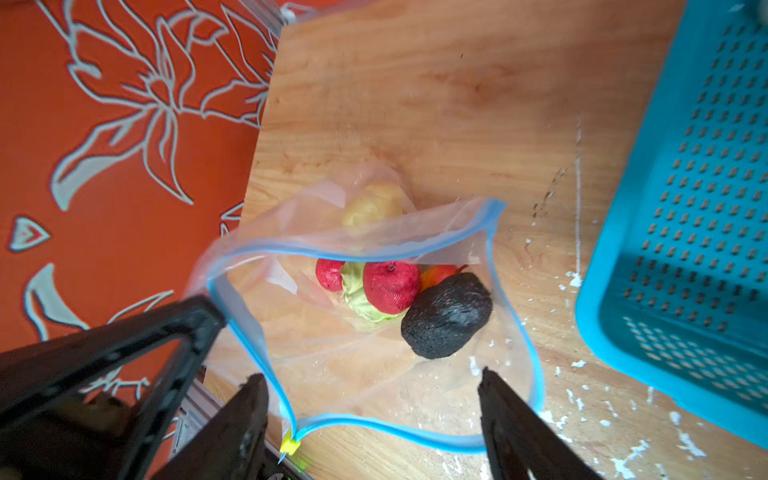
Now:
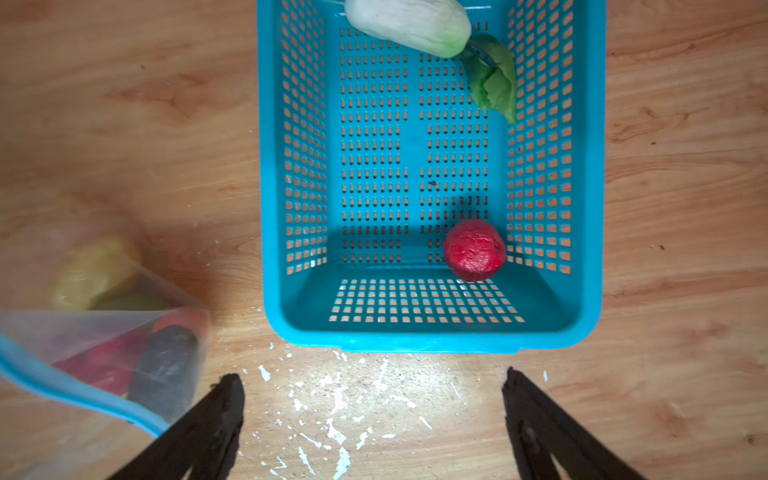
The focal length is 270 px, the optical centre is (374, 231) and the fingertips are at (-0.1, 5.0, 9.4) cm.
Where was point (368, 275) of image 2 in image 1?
[665, 328]
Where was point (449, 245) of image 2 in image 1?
out of view
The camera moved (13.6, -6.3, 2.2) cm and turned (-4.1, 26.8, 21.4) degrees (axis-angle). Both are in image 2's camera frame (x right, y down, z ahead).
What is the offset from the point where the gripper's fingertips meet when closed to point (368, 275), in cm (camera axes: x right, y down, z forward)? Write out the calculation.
Match in image 1: (665, 328)
Lens distortion: small
With the camera's turn undone = (665, 328) rotated by (4.1, -26.8, -21.4) degrees = (481, 222)
Parallax in x = 481 − 368 = 113 px
Pixels from centre = 481 − 374 = 107 px
Depth = (focal length × move right − pixels from centre × move ahead) / parallax = (270 × 13.6 − 107 × 2.2) / 113 = (3672 − 235.4) / 113 = 3436.6 / 113 = 30.4 cm
Right of the camera ≈ -0.7 cm
Down from the camera ≈ 4.7 cm
Offset = (right, down, depth) − fingertips = (-0.7, 4.7, 30.4) − (-0.1, 5.0, 9.4) = (-0.6, -0.3, 21.0) cm
Between the fingers? no
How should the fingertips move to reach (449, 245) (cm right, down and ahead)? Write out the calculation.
Match in image 1: out of view, so can't triangulate
Depth ≈ 27.0 cm
Right of the camera = (x − centre x) × depth / focal length = (449 − 374) × 27.0 / 270 = 7.5 cm
Down from the camera = (y − centre y) × depth / focal length = (245 − 231) × 27.0 / 270 = 1.4 cm
Offset = (right, down, depth) − fingertips = (7.5, 1.4, 27.0) − (-0.1, 5.0, 9.4) = (7.6, -3.6, 17.6) cm
Between the fingers? no
